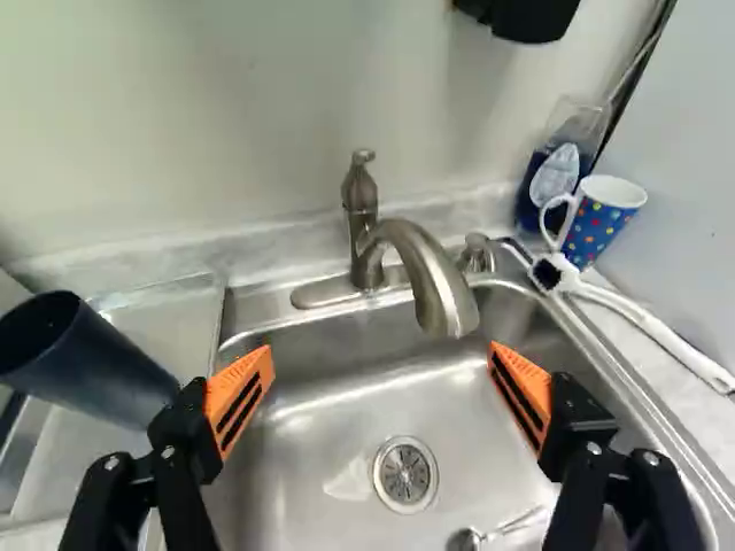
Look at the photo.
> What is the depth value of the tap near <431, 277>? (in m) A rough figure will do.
0.22 m
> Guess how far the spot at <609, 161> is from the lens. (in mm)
443 mm
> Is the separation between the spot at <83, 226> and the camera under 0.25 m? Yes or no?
No
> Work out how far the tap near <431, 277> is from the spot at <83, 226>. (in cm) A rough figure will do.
51 cm
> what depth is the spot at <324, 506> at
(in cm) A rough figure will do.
45 cm
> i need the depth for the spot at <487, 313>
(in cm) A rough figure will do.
52 cm
